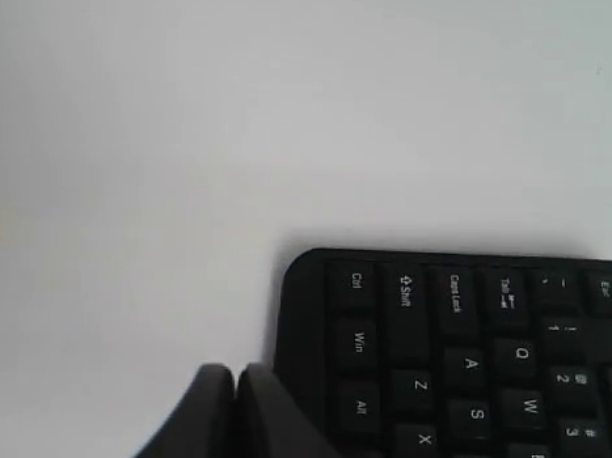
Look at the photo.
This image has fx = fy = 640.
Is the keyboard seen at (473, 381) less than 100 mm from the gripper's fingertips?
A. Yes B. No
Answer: B.
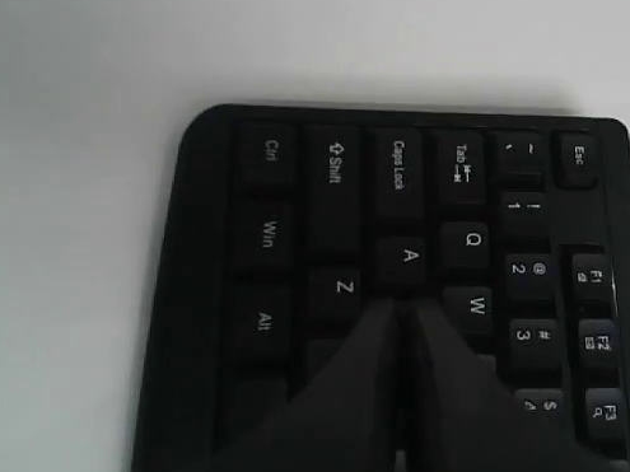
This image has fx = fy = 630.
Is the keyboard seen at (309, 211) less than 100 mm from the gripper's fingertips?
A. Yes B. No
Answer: A.
